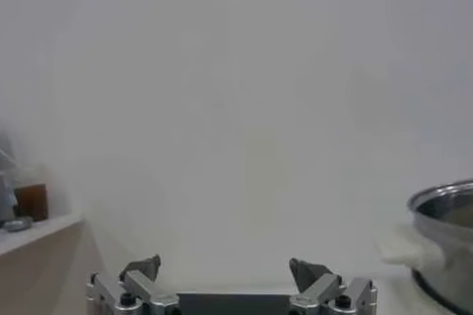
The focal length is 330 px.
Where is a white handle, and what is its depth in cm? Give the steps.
Pixel: (409, 250)
Opposite edges: (376, 239), (442, 253)
Size in pixels = sqrt((442 - 376)^2 + (253 - 239)^2) = 67 px
Actual size: about 5.7 cm
Distance = focal length * actual size / size in pixels = 330 * 5.7 / 67 = 28.1 cm
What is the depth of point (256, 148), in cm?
66.2
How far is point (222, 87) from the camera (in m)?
0.662
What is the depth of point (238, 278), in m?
0.697
